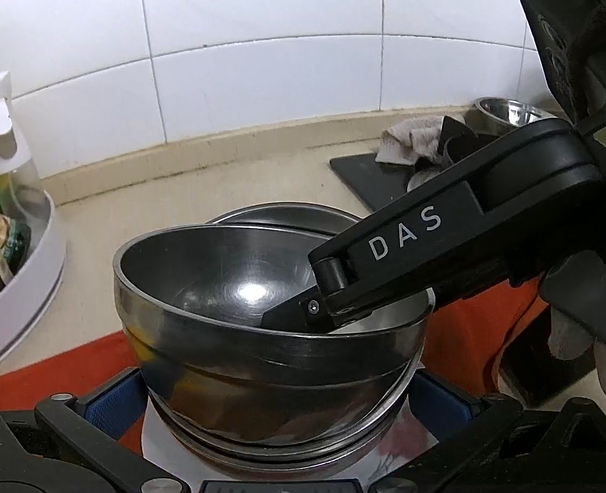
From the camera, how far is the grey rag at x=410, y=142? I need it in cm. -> ~50.3 cm
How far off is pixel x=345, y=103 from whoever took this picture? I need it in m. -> ~0.563 m
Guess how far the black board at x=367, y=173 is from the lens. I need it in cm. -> ~49.9 cm
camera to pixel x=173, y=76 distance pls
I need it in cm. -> ~45.5 cm
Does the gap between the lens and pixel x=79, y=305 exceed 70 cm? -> nope
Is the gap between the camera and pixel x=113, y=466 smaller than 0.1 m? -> yep
